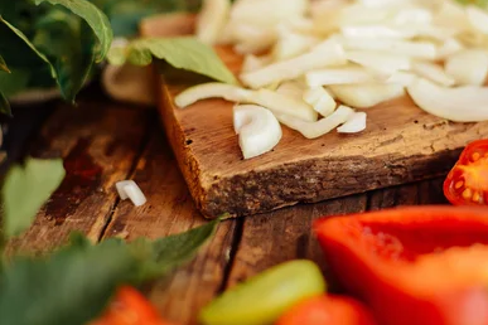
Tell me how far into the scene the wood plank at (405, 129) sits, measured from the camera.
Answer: Roughly 54.6 cm.
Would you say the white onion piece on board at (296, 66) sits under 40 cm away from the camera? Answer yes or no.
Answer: No.
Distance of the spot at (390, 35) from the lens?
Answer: Roughly 58.6 cm.
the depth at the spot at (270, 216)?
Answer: Roughly 53.3 cm.
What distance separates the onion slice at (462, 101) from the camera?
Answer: Roughly 56.2 cm.
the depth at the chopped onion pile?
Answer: Roughly 57.6 cm.
